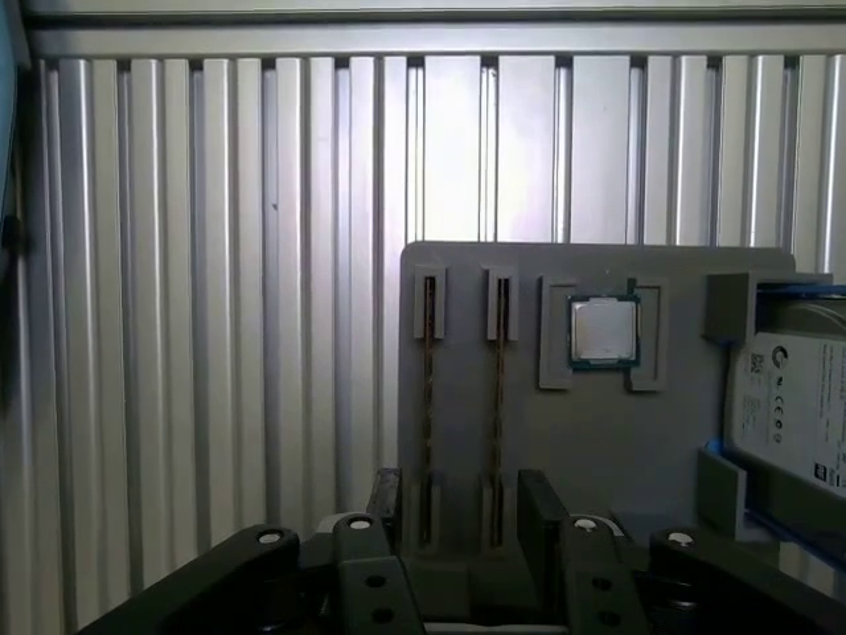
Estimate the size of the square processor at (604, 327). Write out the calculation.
Actual span ≈ 3.6 cm
Edges: (604, 297), (605, 368)
Span in pixels = √((605 - 604)² + (368 - 297)²) = 71 px
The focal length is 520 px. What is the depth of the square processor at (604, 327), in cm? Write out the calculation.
Depth = focal length × actual span / span in pixels = 520 × 3.6 / 71 = 26.4 cm
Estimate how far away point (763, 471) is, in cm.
23.8
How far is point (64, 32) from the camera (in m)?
0.280
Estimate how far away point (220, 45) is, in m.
0.278
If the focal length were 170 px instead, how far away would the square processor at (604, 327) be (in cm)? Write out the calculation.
Depth = focal length × actual span / span in pixels = 170 × 3.6 / 71 = 8.6 cm
